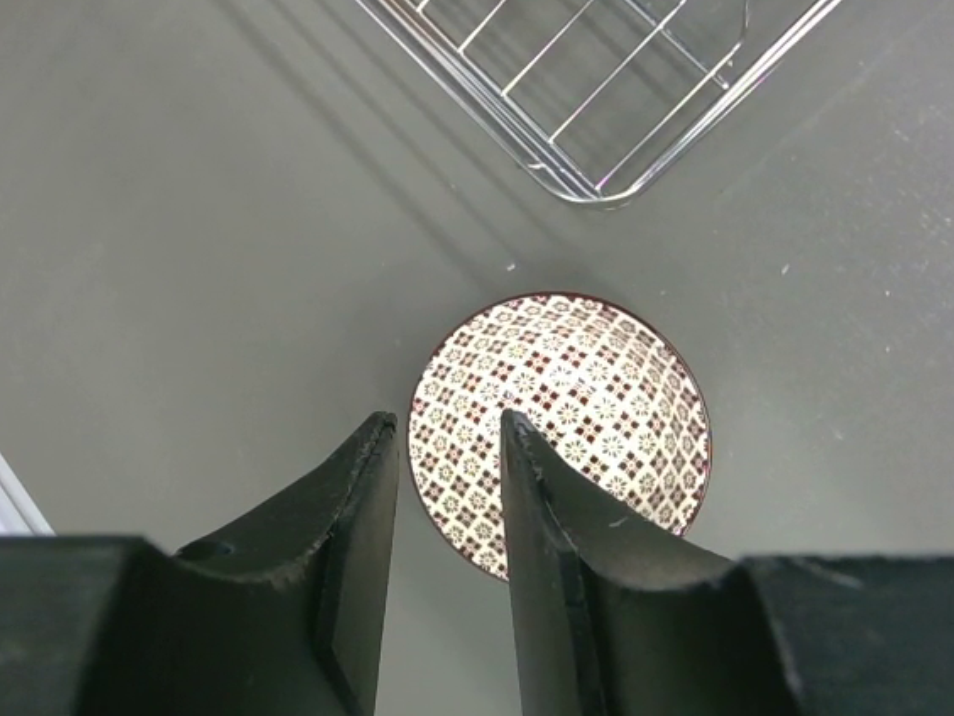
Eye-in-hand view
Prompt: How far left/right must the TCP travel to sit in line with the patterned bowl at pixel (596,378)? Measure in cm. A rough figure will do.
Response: right 6 cm

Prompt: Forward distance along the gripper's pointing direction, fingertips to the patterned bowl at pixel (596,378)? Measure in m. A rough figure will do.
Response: 0.07 m

